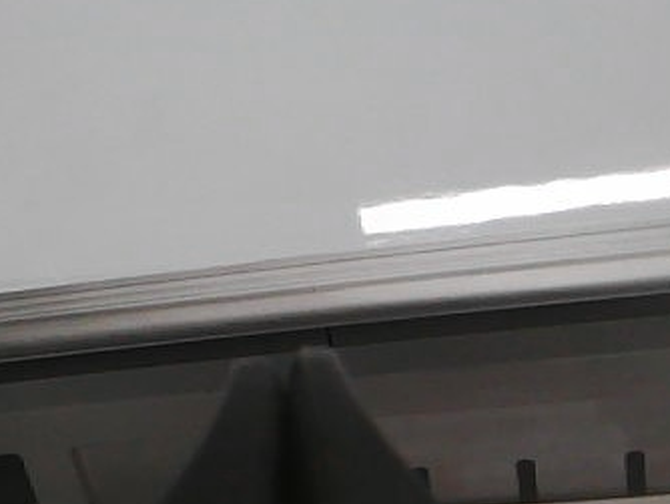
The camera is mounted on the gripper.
Q: please estimate depth for the ledge near (283,292)
A: The ledge near (283,292) appears at a camera distance of 29.8 centimeters.
Q: please estimate depth for pixel (510,161)
A: Pixel (510,161) appears at a camera distance of 29.1 centimeters.
Q: please estimate depth for pixel (524,384)
A: Pixel (524,384) appears at a camera distance of 34.9 centimeters.
Q: please estimate depth for pixel (141,229)
A: Pixel (141,229) appears at a camera distance of 30.7 centimeters.
Q: please estimate depth for pixel (323,466)
A: Pixel (323,466) appears at a camera distance of 8.9 centimeters.
Q: please estimate depth for pixel (338,97)
A: Pixel (338,97) appears at a camera distance of 29.7 centimeters.
